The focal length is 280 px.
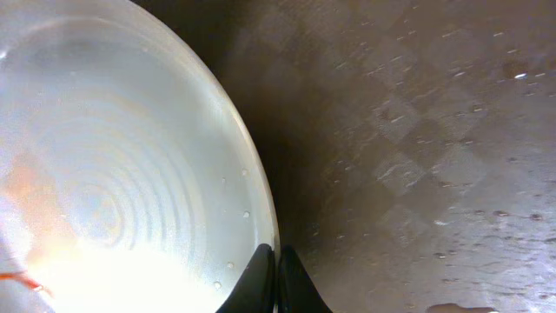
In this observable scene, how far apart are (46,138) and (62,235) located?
0.047 meters

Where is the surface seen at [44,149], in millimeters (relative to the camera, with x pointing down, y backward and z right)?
(-2, -128, -106)

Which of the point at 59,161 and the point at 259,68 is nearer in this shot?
the point at 259,68

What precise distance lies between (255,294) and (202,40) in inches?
3.64

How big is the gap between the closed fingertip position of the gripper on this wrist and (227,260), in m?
0.027

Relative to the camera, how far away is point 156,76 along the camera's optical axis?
0.107 meters

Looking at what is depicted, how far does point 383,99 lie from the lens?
9.1cm

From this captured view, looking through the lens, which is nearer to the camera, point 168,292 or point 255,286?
point 255,286

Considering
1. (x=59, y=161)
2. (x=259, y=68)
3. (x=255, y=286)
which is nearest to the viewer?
(x=255, y=286)

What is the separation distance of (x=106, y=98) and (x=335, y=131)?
0.093 metres

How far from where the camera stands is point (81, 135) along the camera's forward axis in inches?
4.77

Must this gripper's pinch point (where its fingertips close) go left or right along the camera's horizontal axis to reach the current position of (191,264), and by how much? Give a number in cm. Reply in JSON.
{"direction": "left", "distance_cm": 3.5}

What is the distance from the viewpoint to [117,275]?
129 millimetres

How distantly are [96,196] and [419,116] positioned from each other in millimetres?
135

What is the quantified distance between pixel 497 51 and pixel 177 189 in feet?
0.385

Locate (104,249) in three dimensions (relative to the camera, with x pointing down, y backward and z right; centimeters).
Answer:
(4.3, -12.9, -7.9)

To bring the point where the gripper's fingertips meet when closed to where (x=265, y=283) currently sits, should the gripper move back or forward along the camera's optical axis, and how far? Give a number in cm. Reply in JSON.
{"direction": "back", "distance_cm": 2.7}

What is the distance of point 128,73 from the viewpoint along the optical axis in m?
0.110

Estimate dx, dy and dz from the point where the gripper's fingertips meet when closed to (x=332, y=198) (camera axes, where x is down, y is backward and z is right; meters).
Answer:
(-0.019, -0.007, 0.021)

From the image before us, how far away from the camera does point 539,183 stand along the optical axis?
3.18 inches

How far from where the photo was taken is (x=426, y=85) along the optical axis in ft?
0.285

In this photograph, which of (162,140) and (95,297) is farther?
(95,297)

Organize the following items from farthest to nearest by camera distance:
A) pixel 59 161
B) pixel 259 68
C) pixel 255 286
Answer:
pixel 59 161 > pixel 259 68 > pixel 255 286

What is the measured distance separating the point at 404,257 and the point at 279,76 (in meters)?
0.077

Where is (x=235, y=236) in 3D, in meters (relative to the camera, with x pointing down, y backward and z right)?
(0.032, -0.110, -0.016)

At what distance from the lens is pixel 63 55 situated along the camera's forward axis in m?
0.115

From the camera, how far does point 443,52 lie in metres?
0.084
